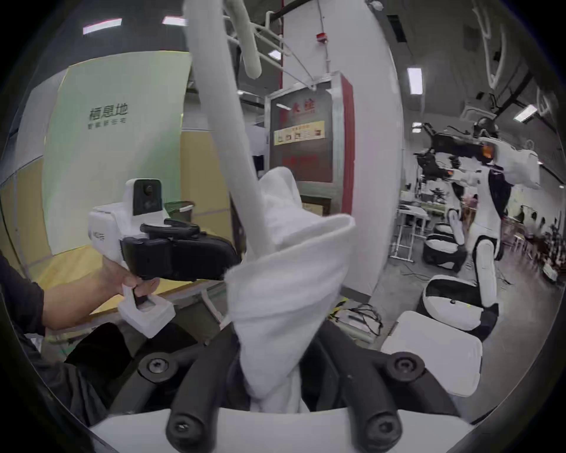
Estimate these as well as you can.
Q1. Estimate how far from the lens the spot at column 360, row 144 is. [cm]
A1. 98.1 cm.

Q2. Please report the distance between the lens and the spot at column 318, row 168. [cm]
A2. 101.0 cm.

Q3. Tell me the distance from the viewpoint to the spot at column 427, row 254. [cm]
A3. 177.2 cm.

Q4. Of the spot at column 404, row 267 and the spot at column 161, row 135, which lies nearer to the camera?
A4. The spot at column 161, row 135.

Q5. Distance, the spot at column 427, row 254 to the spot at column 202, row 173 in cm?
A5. 282.8 cm.

